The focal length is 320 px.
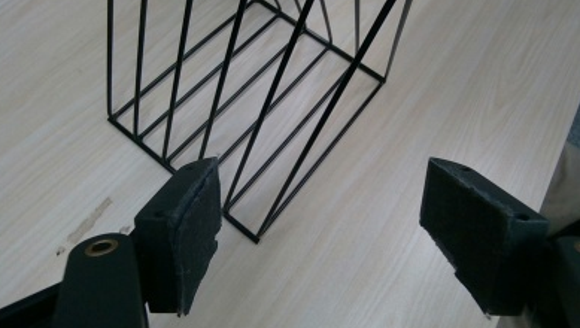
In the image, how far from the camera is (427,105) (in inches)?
12.09

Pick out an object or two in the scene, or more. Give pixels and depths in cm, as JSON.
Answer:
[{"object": "rack", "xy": [254, 76], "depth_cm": 29.8}]

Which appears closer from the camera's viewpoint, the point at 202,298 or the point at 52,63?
the point at 202,298

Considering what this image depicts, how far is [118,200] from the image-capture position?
24.9 cm

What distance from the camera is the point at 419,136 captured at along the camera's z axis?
0.29 metres

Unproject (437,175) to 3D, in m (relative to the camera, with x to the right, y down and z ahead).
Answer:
(0.043, 0.003, 0.093)

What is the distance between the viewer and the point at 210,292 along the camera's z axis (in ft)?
0.76

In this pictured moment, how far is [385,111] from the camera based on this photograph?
0.30m

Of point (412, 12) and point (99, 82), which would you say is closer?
point (99, 82)

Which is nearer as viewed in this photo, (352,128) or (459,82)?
(352,128)

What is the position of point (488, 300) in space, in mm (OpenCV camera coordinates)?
(45, 31, 73)

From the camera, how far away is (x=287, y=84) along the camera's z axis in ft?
0.99

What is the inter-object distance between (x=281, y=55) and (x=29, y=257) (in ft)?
0.85

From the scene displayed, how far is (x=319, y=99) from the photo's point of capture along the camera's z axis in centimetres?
29.9

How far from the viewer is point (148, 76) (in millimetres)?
292

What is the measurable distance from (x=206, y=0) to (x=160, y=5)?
0.05 meters

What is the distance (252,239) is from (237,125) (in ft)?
0.32

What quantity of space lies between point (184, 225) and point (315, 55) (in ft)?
0.91
